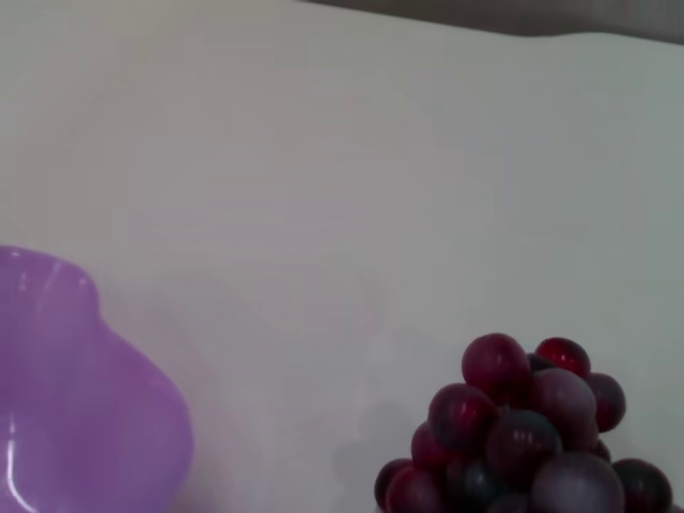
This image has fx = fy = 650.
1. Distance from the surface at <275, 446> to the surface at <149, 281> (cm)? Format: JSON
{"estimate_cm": 10.2}
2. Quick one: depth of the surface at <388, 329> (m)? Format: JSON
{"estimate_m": 0.271}
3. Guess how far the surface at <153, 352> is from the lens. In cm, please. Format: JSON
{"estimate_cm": 26.3}
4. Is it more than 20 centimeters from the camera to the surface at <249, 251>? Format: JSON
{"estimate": true}
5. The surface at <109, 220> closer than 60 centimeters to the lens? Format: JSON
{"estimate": true}
